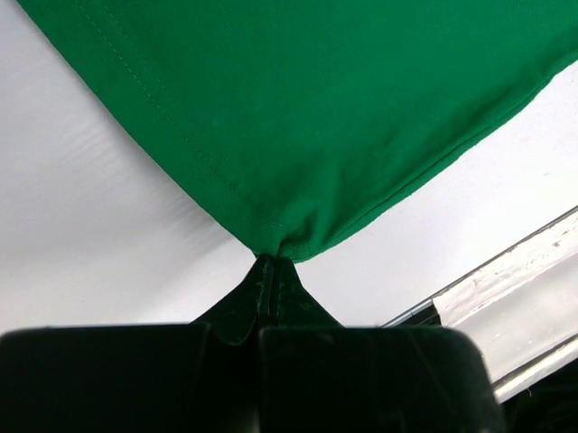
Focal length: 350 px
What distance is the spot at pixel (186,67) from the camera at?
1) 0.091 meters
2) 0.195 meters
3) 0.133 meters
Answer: 3
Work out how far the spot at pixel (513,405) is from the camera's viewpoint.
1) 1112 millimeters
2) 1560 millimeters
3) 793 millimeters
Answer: 3
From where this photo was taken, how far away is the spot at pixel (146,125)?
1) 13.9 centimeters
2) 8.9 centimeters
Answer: 1
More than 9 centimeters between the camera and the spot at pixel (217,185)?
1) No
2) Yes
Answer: 2
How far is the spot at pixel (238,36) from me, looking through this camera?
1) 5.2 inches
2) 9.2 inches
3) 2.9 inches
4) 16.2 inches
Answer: 1
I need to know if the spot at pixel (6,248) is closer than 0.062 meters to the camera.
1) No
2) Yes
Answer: 1
